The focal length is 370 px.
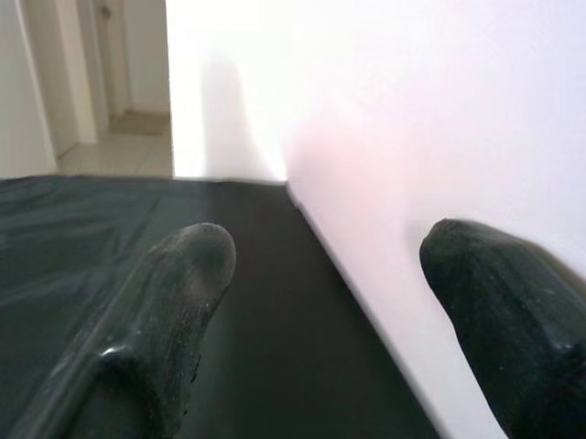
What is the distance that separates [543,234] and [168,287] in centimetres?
8.6

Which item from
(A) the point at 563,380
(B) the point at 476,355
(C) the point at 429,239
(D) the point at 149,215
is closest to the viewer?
(A) the point at 563,380

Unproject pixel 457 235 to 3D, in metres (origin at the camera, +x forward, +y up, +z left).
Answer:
(0.086, -0.004, -0.037)

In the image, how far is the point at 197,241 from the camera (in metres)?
0.09

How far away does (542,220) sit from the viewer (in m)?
0.09

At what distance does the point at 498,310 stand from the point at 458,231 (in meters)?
0.02

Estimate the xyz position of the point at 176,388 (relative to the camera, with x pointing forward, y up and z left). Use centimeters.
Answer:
(6.6, -3.0, 2.1)

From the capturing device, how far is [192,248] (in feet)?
0.27

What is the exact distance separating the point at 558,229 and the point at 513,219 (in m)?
0.01

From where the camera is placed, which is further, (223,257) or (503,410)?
(223,257)

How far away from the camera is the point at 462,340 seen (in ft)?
0.28

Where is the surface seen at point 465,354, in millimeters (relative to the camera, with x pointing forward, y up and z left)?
(84, -31, -38)

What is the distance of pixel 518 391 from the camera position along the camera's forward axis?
0.06 metres

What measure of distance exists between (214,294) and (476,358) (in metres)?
0.06

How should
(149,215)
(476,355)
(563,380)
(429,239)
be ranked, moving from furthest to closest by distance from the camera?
(149,215) > (429,239) > (476,355) > (563,380)

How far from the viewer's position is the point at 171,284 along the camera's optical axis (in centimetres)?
6.9

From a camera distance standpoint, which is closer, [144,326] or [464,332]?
[144,326]

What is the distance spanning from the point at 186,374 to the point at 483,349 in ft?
0.19

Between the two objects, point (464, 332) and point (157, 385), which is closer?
point (157, 385)

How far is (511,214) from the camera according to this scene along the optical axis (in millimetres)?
95

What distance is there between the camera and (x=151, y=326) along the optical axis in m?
0.06

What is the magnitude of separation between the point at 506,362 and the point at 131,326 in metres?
0.06

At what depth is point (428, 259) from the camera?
98 mm
